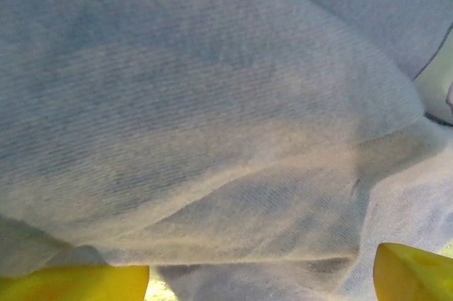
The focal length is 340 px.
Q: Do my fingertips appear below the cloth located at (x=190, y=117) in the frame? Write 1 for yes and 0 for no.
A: 1
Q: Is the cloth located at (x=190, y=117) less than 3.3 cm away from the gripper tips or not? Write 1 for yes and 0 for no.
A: 0
